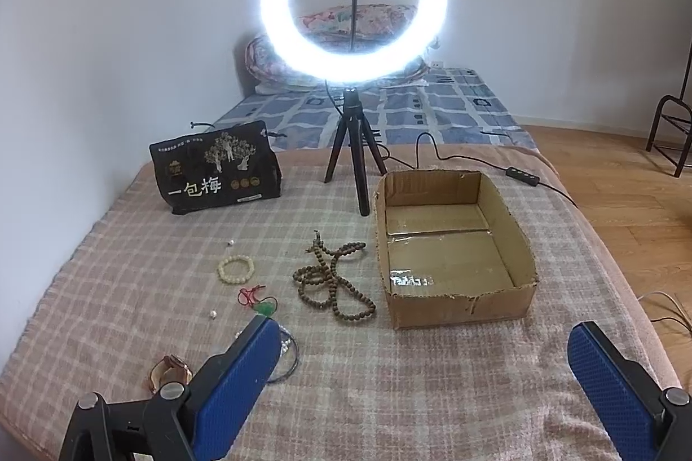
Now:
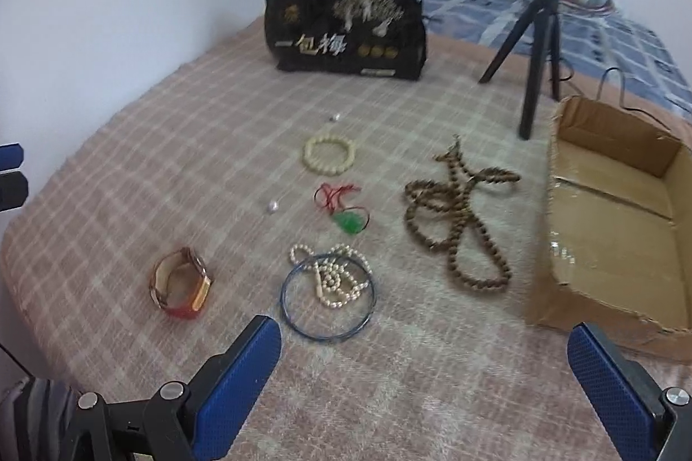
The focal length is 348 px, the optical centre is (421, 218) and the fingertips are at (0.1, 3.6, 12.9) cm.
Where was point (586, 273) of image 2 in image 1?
[425, 288]
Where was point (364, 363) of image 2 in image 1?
[304, 385]
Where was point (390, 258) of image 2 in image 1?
[298, 321]
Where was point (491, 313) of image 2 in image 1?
[369, 332]
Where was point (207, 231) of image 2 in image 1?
[174, 344]
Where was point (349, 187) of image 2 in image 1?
[258, 287]
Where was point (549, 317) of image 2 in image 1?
[400, 320]
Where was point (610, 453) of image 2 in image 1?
[485, 386]
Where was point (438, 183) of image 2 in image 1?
[313, 266]
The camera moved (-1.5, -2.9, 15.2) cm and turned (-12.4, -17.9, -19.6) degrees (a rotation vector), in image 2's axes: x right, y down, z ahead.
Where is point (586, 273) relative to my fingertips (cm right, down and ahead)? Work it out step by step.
Same point in image 1: (425, 288)
Lens distortion: too large to triangulate
Depth by eye ~ 25.8 cm
Right of the camera ~ 13.5 cm
Down from the camera ~ 4.5 cm
From the fingertips = (right, down, depth) - fingertips = (13.5, 4.5, 25.8) - (0.1, 3.6, 12.9) = (13.4, 0.9, 12.9) cm
Between the fingers? no
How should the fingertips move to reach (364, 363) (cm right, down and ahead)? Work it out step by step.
Same point in image 1: (304, 385)
Lens distortion: too large to triangulate
Depth by eye ~ 21.2 cm
Right of the camera ~ -3.7 cm
Down from the camera ~ 9.6 cm
From the fingertips = (right, down, depth) - fingertips = (-3.7, 9.6, 21.2) - (0.1, 3.6, 12.9) = (-3.8, 6.0, 8.3) cm
Between the fingers? no
